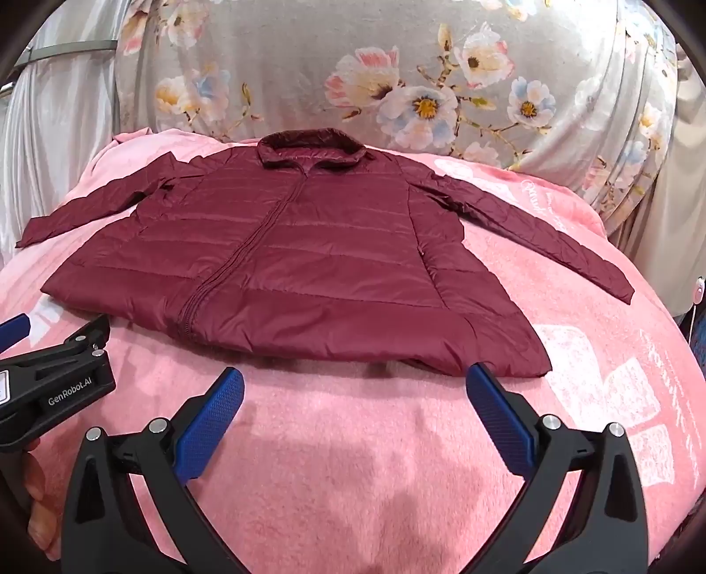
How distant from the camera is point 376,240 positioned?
0.918ft

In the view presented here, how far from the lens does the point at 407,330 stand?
161 millimetres

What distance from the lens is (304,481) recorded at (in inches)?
4.41

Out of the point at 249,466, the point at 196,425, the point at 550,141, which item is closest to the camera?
the point at 196,425

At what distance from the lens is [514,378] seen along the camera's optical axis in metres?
0.176

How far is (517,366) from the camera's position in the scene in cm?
16.2

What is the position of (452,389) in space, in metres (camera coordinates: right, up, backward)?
(0.067, -0.071, -0.166)

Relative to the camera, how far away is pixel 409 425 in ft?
0.474

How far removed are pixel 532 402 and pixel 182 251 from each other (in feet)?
1.059

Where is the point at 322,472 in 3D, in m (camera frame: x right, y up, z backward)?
(-0.016, -0.098, -0.118)

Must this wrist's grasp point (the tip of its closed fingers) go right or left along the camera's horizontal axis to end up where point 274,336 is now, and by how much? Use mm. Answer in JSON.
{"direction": "left", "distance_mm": 47}

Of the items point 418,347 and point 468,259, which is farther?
point 468,259

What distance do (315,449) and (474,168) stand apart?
30.20 inches

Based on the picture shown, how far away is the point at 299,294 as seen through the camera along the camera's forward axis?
18.8 centimetres

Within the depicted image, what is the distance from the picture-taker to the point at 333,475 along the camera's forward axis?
11.7 cm

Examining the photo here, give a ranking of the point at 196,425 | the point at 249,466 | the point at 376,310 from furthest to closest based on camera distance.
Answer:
the point at 376,310
the point at 249,466
the point at 196,425

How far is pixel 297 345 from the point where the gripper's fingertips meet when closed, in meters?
0.038

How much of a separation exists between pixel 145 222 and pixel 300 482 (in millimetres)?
356

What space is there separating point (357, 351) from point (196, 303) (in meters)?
0.109

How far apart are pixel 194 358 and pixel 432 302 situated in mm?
184

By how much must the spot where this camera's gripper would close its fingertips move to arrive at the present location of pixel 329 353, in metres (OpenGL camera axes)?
(-0.014, -0.001, -0.017)

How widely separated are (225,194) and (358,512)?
0.418 meters

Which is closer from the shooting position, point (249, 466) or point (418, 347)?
point (249, 466)

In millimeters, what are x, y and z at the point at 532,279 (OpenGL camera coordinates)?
(231, 7, -295)

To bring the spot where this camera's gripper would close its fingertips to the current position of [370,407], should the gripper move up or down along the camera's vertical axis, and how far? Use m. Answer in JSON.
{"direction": "down", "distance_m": 0.037}

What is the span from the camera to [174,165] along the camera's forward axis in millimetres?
422

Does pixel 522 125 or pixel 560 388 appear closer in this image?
pixel 560 388
